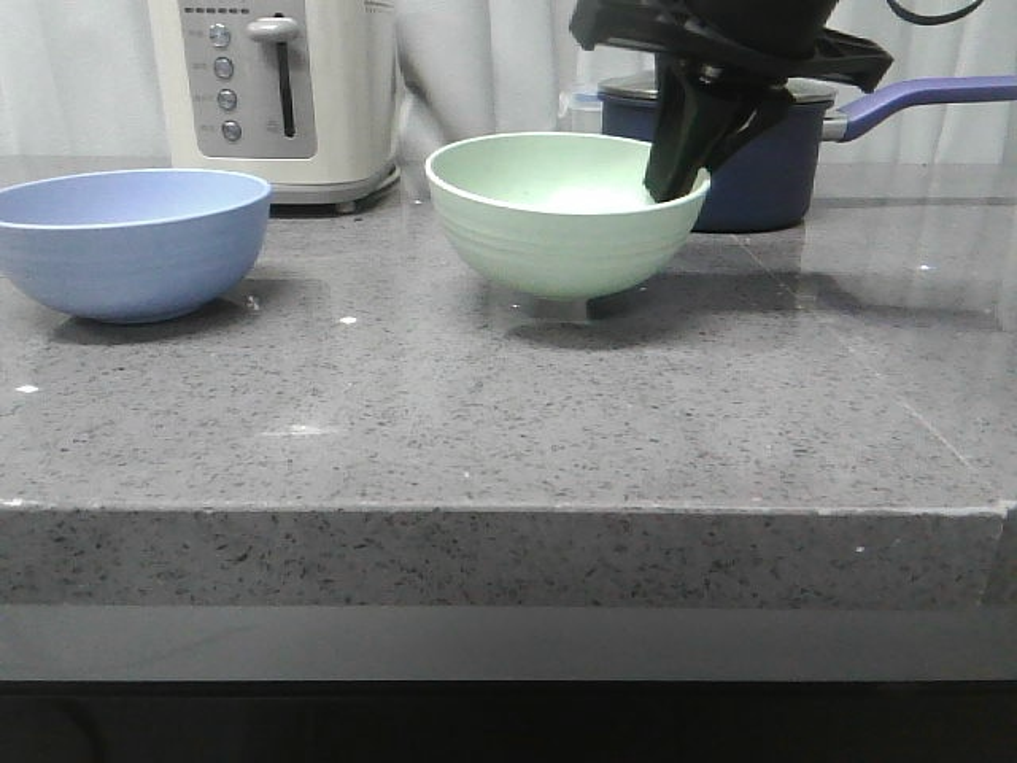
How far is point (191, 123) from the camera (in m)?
0.554
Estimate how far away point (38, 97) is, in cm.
80.7
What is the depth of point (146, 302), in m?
0.355
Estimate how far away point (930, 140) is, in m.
0.836
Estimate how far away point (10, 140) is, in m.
0.835
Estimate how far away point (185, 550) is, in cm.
25.0
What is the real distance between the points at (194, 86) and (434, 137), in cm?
37.3
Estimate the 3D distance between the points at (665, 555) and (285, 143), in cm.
43.2
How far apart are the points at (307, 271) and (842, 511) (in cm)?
44.7
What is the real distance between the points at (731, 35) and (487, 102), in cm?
54.8
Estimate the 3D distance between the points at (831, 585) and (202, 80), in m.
0.507
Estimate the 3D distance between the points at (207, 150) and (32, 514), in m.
0.383
